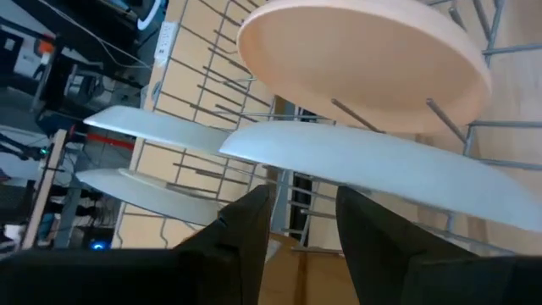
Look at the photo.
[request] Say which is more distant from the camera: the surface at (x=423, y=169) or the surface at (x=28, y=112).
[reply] surface at (x=28, y=112)
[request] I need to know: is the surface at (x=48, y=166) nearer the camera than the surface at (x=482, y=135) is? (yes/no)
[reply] No
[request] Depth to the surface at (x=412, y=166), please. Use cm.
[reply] 8.9
